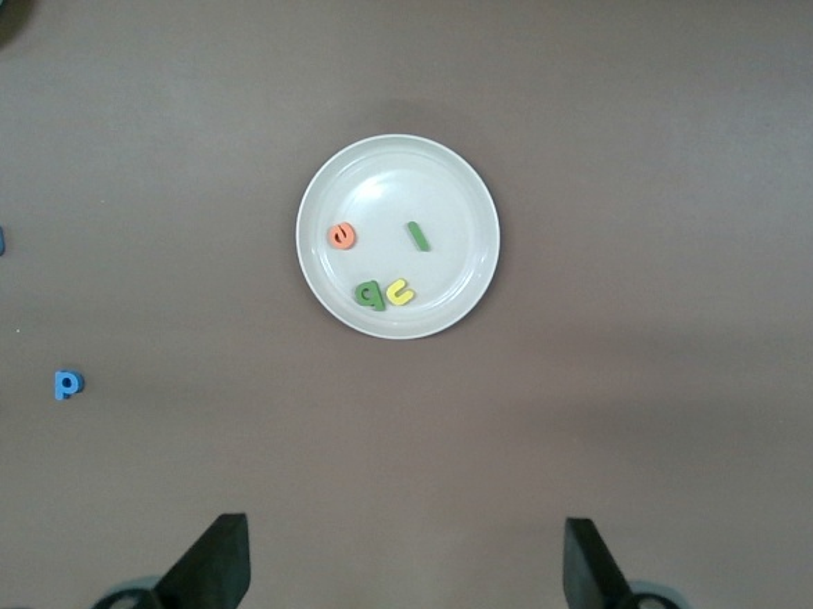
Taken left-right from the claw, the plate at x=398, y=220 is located 3 cm left.
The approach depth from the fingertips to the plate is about 39 cm.
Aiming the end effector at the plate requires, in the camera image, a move up.
